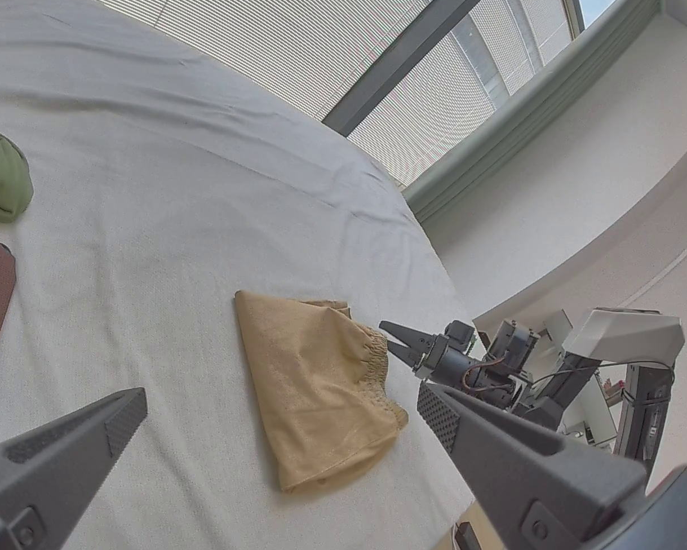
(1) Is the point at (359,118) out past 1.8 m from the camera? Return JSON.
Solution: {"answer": false}
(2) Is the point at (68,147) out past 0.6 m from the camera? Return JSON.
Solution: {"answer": false}
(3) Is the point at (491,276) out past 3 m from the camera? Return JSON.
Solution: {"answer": false}
